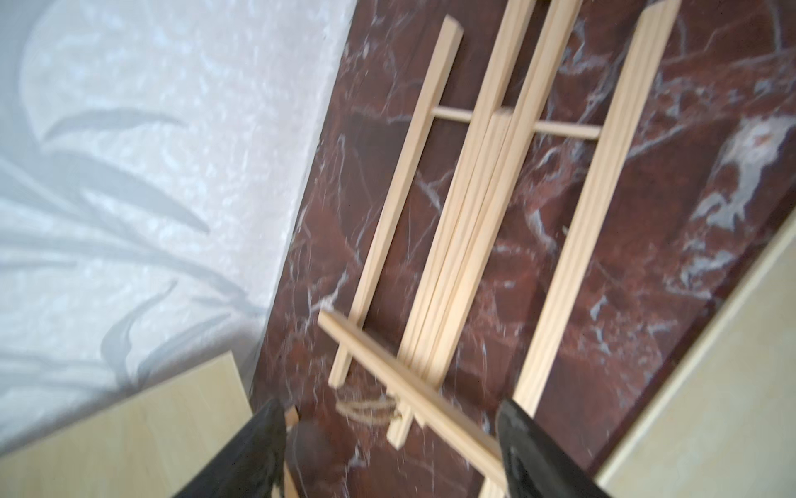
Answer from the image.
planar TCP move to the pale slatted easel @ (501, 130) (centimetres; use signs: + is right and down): [+7.7, -7.1]
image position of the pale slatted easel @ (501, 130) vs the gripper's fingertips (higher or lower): higher
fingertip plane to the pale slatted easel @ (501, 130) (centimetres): 14.8
